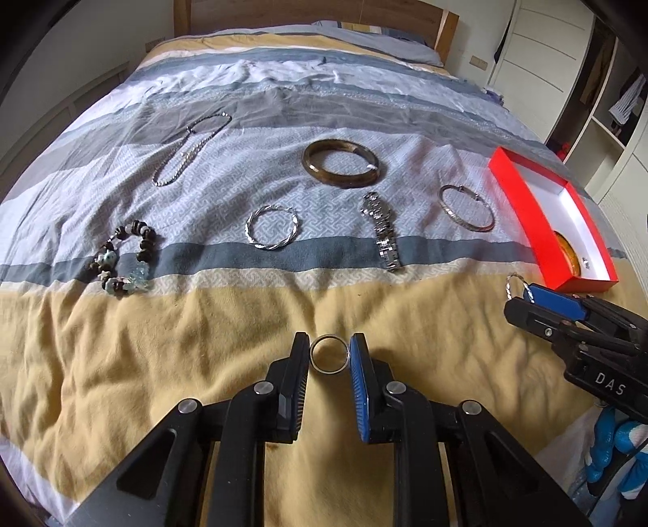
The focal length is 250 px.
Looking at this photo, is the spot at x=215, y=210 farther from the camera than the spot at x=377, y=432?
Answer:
Yep.
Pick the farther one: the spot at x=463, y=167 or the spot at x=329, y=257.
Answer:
I think the spot at x=463, y=167.
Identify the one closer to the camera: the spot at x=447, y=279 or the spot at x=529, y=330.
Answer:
It's the spot at x=529, y=330.
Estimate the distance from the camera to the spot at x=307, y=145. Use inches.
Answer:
I'd say 9.4 inches.
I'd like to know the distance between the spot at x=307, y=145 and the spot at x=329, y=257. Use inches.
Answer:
Somewhere around 5.8 inches.
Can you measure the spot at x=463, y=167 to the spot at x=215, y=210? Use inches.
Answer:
That's roughly 11.8 inches.
